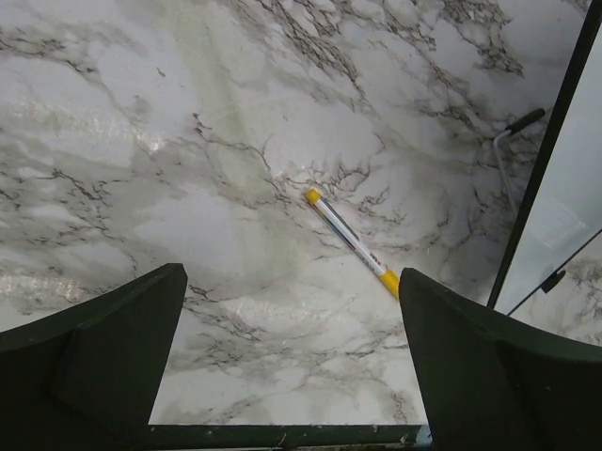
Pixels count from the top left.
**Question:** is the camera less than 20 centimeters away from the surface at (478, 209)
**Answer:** no

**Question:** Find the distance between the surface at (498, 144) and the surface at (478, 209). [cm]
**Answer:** 7.1 centimeters

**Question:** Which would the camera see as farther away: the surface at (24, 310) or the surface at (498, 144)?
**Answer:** the surface at (498, 144)

